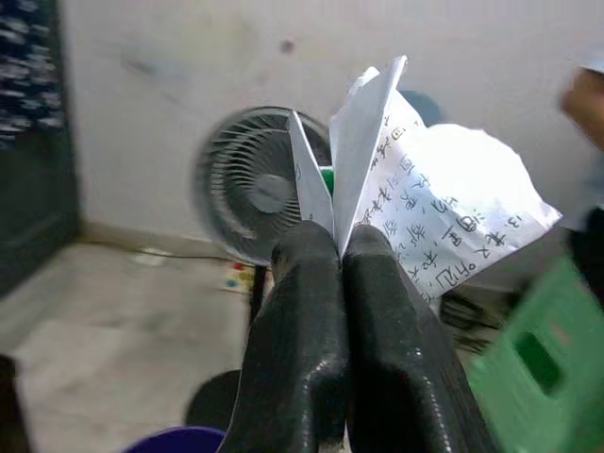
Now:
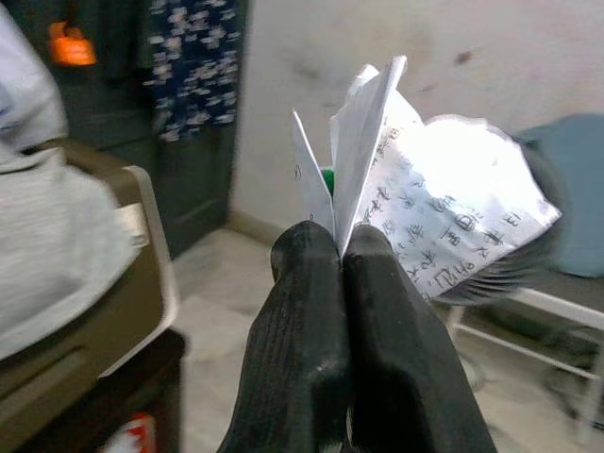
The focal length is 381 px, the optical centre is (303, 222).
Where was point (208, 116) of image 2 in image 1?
[26, 121]
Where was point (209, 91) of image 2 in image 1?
[22, 92]
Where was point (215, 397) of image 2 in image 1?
[86, 420]
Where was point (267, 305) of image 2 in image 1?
on the gripper
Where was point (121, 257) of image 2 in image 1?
out of view
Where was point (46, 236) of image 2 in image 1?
out of view
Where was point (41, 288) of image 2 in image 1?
out of view
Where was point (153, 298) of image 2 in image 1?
out of view
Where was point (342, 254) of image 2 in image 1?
on the gripper
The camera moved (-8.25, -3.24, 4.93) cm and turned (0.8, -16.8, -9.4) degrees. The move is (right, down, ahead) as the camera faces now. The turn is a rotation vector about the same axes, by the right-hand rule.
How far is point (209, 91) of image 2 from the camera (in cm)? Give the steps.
Same point in image 1: (22, 92)
Lens distortion: small
Without the rotation = (22, 92) rotated by (-0.8, 16.8, 9.4) degrees = (187, 86)
Parallax in x = 187 − 209 = -22 px
Pixels from centre = 187 − 303 = -116 px
Depth = (focal length × move right − pixels from centre × move ahead) / parallax = (381 × (-8.25) − (-116) × 4.93) / (-22) = (-3143.25 − (-571.88)) / (-22) = -2571.37 / (-22) = 116.9 cm
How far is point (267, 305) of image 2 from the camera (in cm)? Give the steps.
Same point in image 1: it moves with the camera, so can't triangulate
Estimated depth ≈ 6.7 cm
